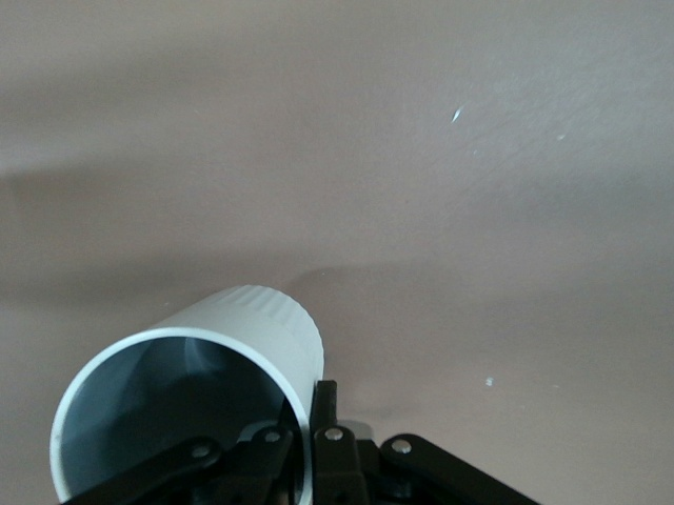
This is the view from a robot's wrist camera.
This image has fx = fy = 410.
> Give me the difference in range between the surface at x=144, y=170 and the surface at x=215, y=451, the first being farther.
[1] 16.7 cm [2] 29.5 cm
1
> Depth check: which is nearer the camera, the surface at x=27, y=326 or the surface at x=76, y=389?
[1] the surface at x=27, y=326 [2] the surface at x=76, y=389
2
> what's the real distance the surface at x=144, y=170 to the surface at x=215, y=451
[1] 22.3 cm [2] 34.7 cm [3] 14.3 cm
1
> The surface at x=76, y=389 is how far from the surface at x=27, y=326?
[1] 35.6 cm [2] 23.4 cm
2
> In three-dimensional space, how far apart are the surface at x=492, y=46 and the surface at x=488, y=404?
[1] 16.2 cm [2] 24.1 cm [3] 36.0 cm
2
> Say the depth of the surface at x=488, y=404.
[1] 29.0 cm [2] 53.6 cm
1
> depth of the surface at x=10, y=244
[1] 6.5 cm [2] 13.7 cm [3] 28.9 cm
3
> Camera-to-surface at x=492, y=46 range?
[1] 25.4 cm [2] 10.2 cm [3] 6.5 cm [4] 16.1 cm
1
